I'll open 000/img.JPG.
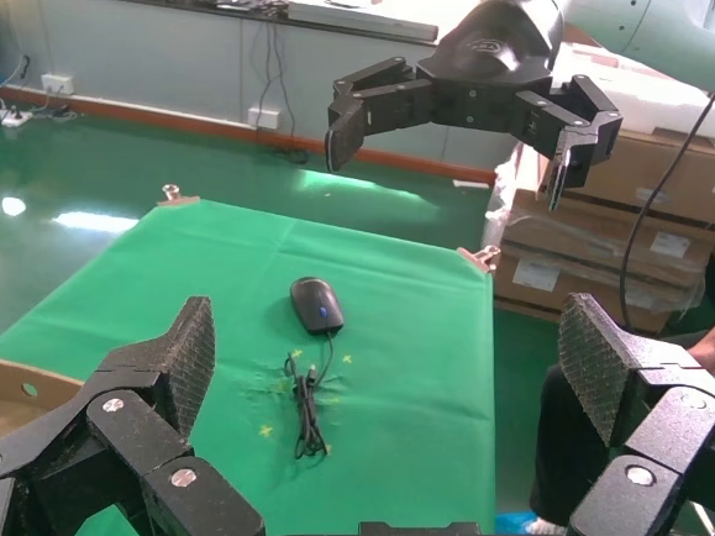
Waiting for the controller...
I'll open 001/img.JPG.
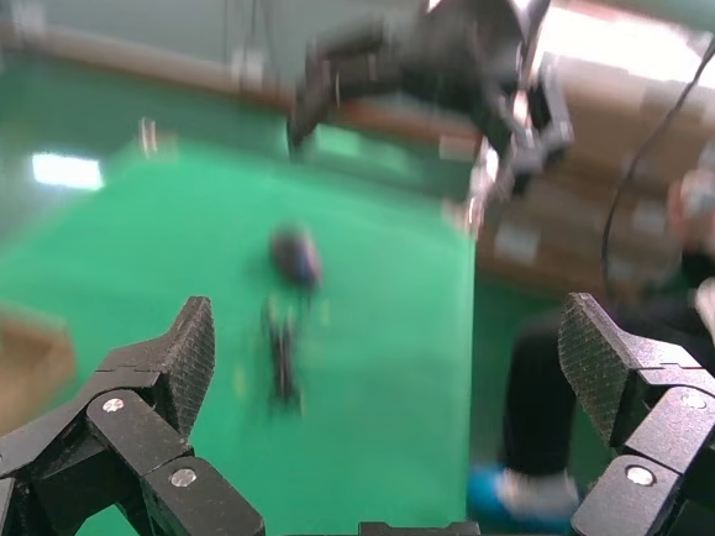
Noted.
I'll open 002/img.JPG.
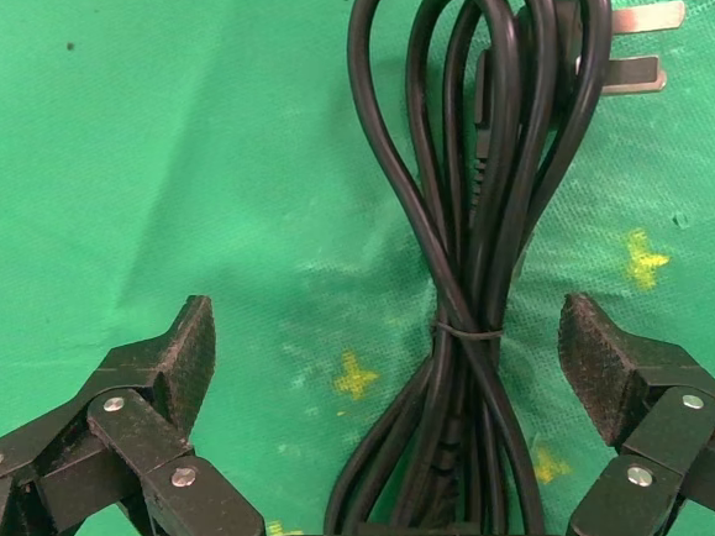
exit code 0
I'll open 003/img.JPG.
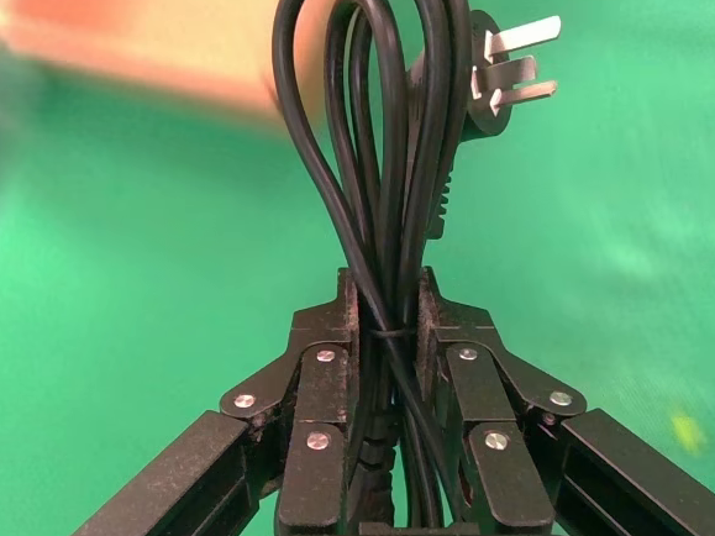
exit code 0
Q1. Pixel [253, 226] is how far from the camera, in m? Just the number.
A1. 0.29

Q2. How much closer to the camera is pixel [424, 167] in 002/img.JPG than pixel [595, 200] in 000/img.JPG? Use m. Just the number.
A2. 1.60

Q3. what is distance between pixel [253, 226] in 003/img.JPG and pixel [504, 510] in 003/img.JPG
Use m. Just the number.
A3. 0.23

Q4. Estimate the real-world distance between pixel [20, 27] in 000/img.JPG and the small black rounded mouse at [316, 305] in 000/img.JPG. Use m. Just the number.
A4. 3.62

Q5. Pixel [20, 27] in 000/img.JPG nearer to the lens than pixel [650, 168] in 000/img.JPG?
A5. No

